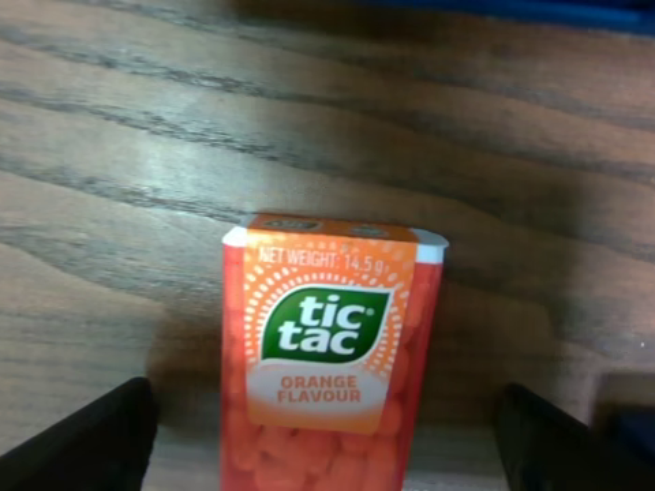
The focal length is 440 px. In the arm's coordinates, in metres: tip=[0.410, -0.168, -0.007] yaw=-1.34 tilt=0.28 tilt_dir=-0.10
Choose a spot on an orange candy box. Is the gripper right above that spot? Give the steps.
Orange candy box: pixel (329, 340)
Spot straight below the gripper: (317, 410)
Error right in the picture ≈ 0.002 m
Error up in the picture ≈ 0.022 m
Picture right, in the arm's axes = (cos(yaw), sin(yaw)) = (cos(-1.34), sin(-1.34)) = (0.229, -0.973)
Picture up, in the arm's axes = (-sin(yaw), cos(yaw)) = (0.973, 0.229)
Move = error right × picture right + error up × picture up = 0.002 × (0.229, -0.973) + 0.022 × (0.973, 0.229) = (0.022, 0.003) m
New position = tip + move = (0.410, -0.168) + (0.022, 0.003) = (0.432, -0.165) m
Length of the move = √(0.022² + 0.003²) = 0.022 m
Lined up (within 0.02 m)? 0.022 ≥ 0.02, so no
